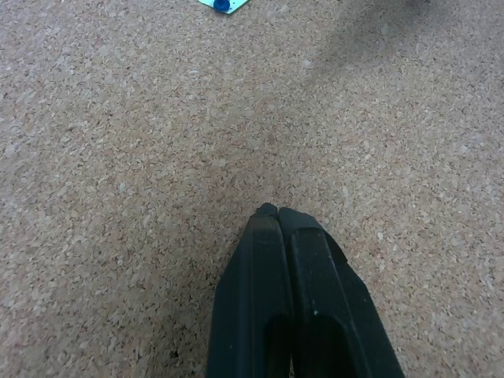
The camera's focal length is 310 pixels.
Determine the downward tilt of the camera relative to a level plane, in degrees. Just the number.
66
